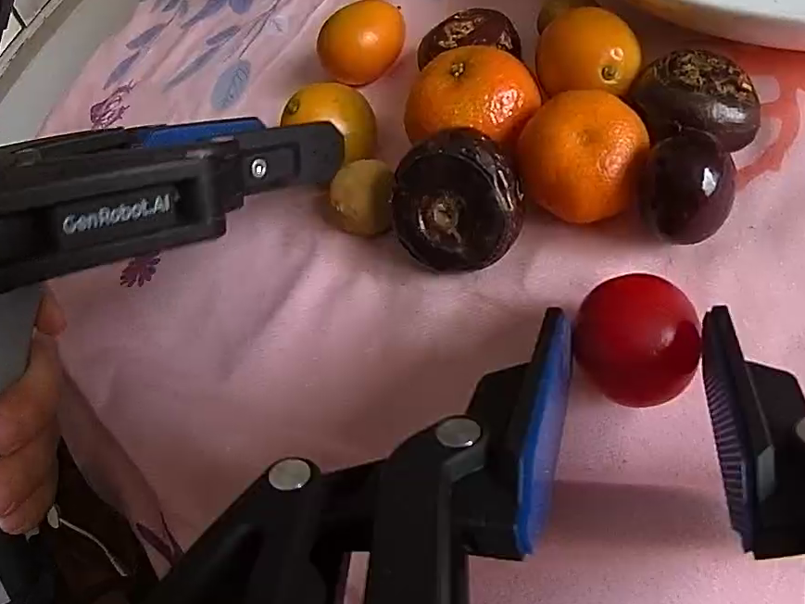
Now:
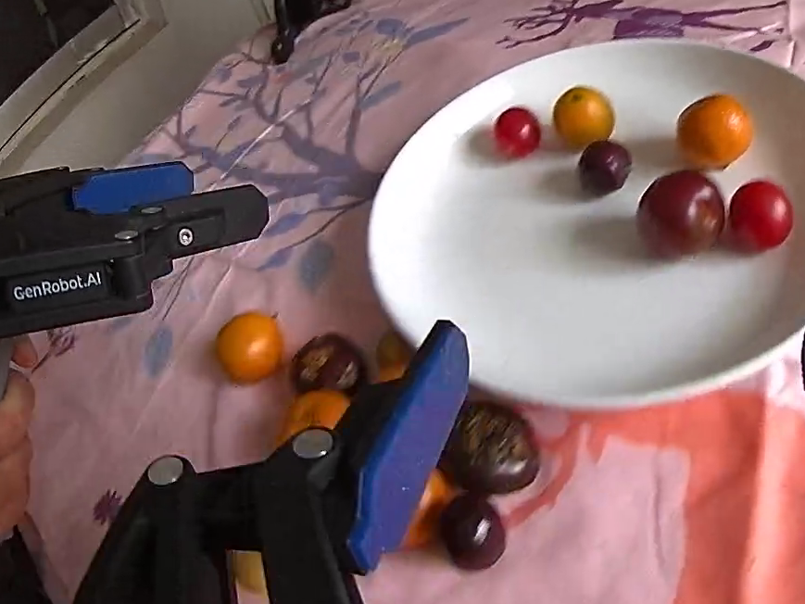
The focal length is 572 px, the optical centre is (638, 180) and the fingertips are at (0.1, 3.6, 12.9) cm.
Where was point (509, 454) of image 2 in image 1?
[733, 92]
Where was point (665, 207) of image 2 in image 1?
out of view
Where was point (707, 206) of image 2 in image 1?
out of view
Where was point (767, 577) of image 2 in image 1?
out of view
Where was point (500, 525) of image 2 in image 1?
[729, 177]
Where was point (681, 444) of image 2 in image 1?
out of view
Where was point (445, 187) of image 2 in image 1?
out of view
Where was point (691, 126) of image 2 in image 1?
out of view
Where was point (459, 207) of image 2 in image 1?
out of view
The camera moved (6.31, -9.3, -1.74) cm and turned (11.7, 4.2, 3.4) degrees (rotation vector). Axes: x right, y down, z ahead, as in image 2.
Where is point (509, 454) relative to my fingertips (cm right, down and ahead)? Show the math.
In image 1: (733, 92)
Lens distortion: too large to triangulate
Estimated depth ≈ 18.8 cm
Right of the camera ≈ -4.7 cm
Down from the camera ≈ 10.0 cm
Offset = (right, down, depth) − fingertips = (-4.7, 10.0, 18.8) − (0.1, 3.6, 12.9) = (-4.8, 6.4, 5.9) cm
Between the fingers? no
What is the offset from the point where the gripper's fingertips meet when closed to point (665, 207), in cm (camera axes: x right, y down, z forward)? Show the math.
In image 1: out of view, so can't triangulate
Estimated depth ≈ 24.8 cm
Right of the camera = (x − centre x) × depth / focal length = (665 − 638) × 24.8 / 572 = 1.2 cm
Down from the camera = (y − centre y) × depth / focal length = (207 − 180) × 24.8 / 572 = 1.2 cm
Offset = (right, down, depth) − fingertips = (1.2, 1.2, 24.8) − (0.1, 3.6, 12.9) = (1.1, -2.4, 11.9) cm
Between the fingers? no
